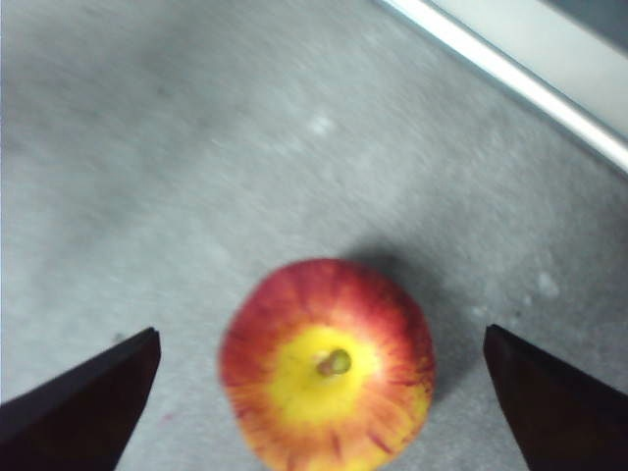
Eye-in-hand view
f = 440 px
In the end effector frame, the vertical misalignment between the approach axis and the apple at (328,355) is 0.7 centimeters down.
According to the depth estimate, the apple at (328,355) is 12.8 centimeters from the camera.
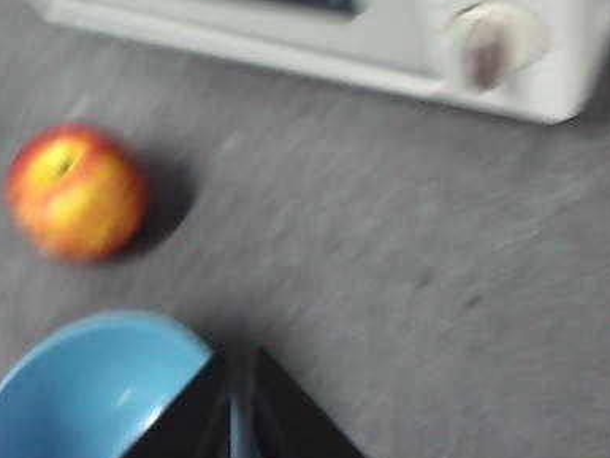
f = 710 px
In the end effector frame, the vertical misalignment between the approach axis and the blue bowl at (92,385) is 13.2 centimeters down.
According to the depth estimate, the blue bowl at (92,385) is 33.8 centimeters from the camera.
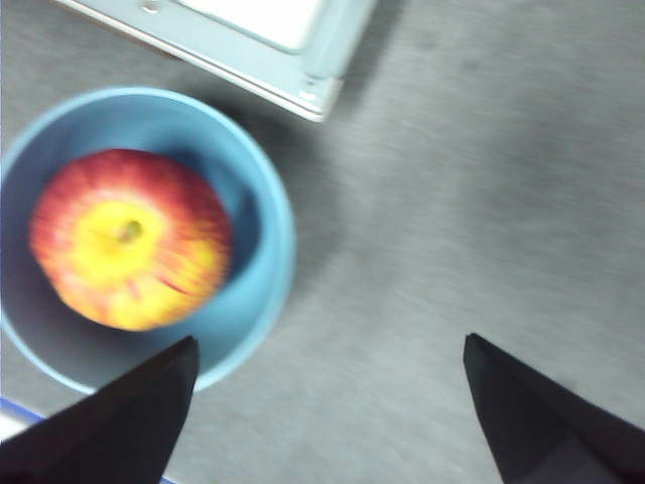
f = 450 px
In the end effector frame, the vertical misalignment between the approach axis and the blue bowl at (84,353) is 4.0 centimeters down.
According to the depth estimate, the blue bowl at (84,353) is 18.9 centimeters from the camera.
